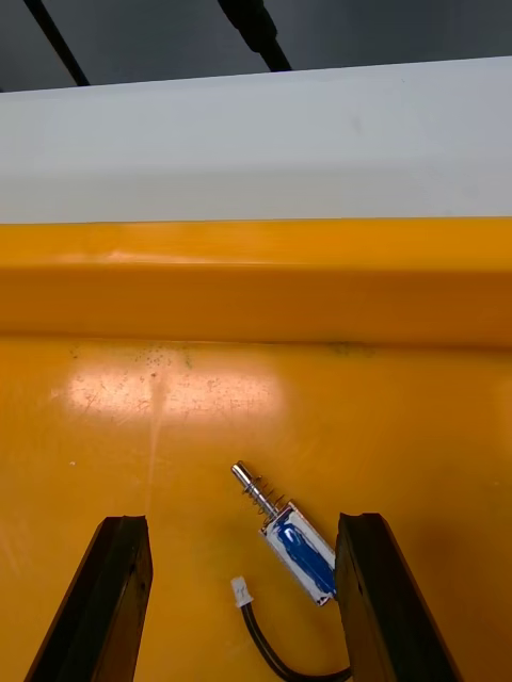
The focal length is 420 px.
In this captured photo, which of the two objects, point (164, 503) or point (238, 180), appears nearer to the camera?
point (164, 503)

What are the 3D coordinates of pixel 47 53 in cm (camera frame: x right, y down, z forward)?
(-58.5, -81.8, 122.2)

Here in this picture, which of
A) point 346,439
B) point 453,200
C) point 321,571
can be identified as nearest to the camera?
point 321,571

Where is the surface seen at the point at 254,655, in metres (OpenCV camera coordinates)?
(0.003, 0.114, 0.145)

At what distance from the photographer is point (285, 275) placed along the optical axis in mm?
117

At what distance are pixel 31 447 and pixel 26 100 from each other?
0.650ft

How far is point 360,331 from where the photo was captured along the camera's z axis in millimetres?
156

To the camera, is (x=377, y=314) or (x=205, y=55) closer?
(x=377, y=314)

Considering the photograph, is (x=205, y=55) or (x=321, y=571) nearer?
(x=321, y=571)

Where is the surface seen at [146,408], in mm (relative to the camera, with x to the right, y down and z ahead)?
(-42, 33, 176)

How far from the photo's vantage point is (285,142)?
0.207 m

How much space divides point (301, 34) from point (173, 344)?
48.87 inches

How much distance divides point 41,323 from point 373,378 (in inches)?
5.49

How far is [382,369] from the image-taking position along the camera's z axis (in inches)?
6.56

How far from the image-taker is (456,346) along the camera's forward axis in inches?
6.37

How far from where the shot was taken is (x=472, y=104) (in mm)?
198

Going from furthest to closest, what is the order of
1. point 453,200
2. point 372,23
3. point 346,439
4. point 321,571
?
point 372,23
point 453,200
point 346,439
point 321,571

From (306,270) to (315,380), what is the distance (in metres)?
0.068

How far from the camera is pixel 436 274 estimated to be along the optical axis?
4.32 inches

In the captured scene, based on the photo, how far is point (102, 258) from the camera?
12.1 cm

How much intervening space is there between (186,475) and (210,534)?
2.4 centimetres

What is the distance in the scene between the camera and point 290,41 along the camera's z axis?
1113 millimetres

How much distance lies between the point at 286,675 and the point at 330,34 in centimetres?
133.5
